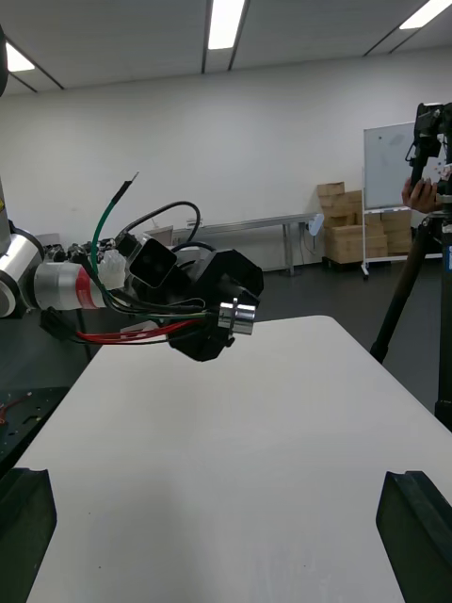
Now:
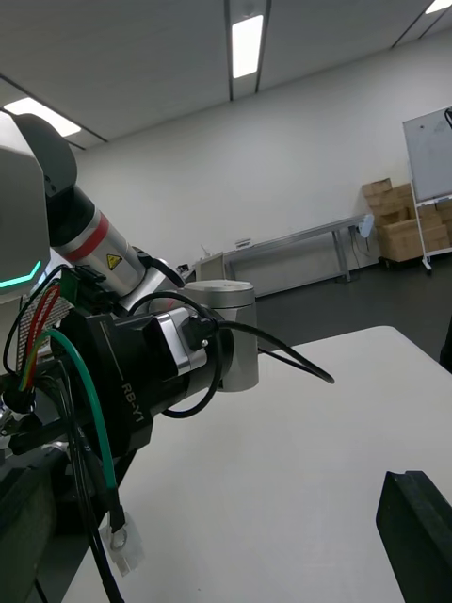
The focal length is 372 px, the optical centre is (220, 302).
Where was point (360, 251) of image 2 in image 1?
[306, 248]
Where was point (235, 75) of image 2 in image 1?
[210, 47]
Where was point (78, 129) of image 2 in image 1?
[32, 67]
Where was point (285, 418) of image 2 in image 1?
[218, 393]
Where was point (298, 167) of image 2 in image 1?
[259, 155]
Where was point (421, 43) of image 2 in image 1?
[390, 58]
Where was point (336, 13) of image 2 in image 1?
[318, 6]
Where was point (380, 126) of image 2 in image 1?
[343, 130]
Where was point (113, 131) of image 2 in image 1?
[71, 79]
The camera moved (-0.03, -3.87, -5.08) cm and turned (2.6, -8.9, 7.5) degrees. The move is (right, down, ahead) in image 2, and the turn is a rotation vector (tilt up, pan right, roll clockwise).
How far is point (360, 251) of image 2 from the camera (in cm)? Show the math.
In image 1: (306, 248)
Lens distortion: small
Without the rotation = (306, 248) rotated by (-2.6, 8.9, -7.5) degrees = (362, 248)
Shift in y = 248 - 251 = -3 px, too small to triangulate
Estimated depth ≈ 538.8 cm
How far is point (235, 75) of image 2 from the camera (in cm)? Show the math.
In image 1: (210, 47)
Lens distortion: small
Without the rotation = (210, 47) rotated by (-2.6, 8.9, -7.5) degrees = (236, 70)
Shift in y = 70 - 75 = -5 px, too small to triangulate
Estimated depth ≈ 447.8 cm
